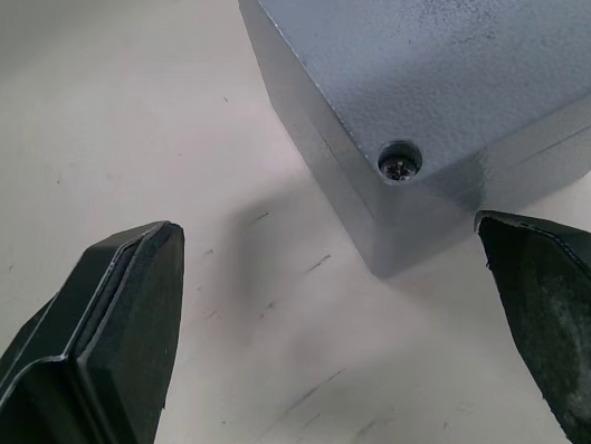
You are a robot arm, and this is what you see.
Input: Can you estimate how far the screw at (x=399, y=161) is from the surface at (x=370, y=114)?
Output: 0.4 in
Input: I want to know how far the surface at (x=426, y=347) is from the camera.
Output: 4.3 in
Input: Could you estimate how far the screw at (x=399, y=161) is from the camera?
Output: 2.8 in
Input: For this photo, is the surface at (x=475, y=232) or the surface at (x=402, y=102) closer to the camera?
Output: the surface at (x=402, y=102)
Input: The surface at (x=426, y=347) to the surface at (x=475, y=232), how far?
Output: 1.2 in
Input: What is the depth value of the surface at (x=556, y=76)?
Output: 2.9 in
